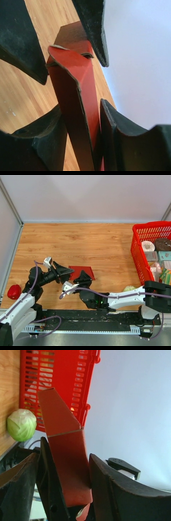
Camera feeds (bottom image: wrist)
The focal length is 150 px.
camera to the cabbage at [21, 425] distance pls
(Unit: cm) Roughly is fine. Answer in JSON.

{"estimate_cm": 45}

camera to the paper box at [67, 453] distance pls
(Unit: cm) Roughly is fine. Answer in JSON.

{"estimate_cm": 13}

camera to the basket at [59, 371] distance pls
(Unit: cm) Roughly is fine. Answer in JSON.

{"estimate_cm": 48}

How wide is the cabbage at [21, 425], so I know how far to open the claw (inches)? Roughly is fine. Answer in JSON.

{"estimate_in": 3}

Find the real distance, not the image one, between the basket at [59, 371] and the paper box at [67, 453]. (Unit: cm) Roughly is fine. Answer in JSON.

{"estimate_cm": 42}

